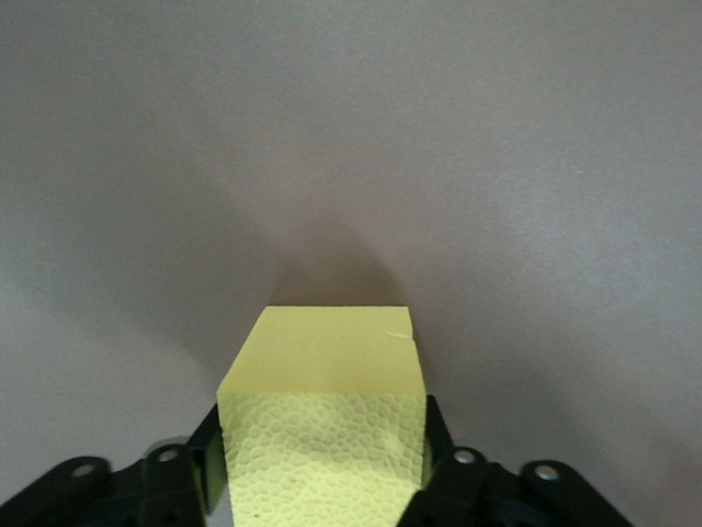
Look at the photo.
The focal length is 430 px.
Tell me the distance between the camera and the spot at pixel (378, 370). Use centimetres. Just the number. -> 13.4
Distance from camera to the spot at pixel (279, 31): does it exceed 8 cm? -> Yes
Are the camera and the spot at pixel (499, 183) less than 20 cm apart? -> Yes
Quick one: depth of the spot at pixel (227, 112) (centimetres)? Just the number. -> 15.7
What margin of depth does the spot at pixel (330, 46) have over the spot at pixel (420, 414) (centimetres)? Just the number. -> 2.4
